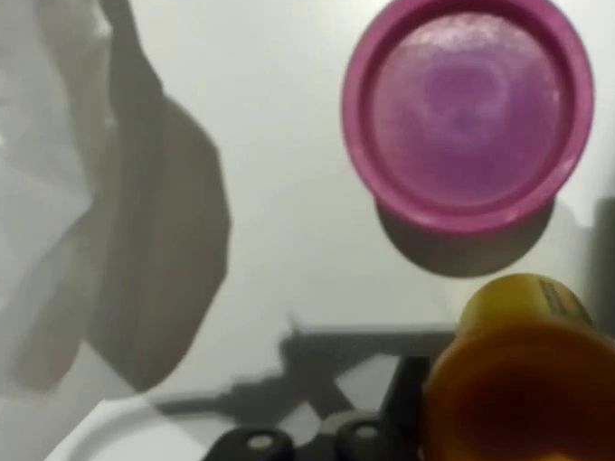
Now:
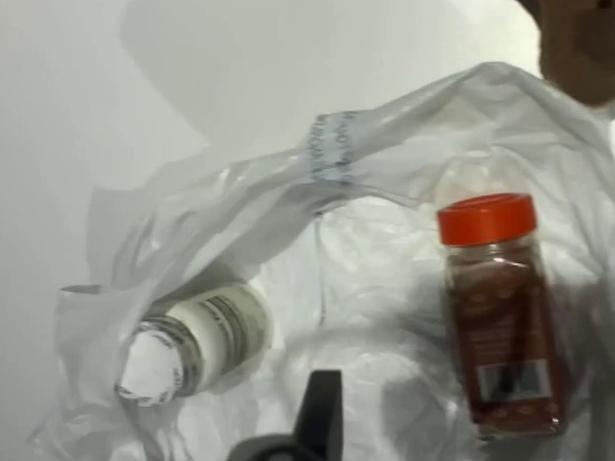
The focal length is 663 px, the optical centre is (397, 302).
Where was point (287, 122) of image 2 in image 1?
out of view
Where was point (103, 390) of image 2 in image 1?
out of view
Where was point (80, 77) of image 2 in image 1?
out of view
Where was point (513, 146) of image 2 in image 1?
out of view
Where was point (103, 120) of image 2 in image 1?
out of view
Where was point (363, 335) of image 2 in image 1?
out of view
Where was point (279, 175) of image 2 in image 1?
out of view
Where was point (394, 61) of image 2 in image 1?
out of view
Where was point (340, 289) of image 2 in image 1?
out of view
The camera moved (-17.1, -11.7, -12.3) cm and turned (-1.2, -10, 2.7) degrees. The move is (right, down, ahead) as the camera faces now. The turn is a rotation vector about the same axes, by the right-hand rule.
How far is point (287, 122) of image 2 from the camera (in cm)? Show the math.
Match in image 1: out of view, so can't triangulate
Depth ~ 33.4 cm
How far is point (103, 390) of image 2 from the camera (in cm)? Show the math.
Match in image 1: out of view, so can't triangulate
Depth ~ 29.5 cm
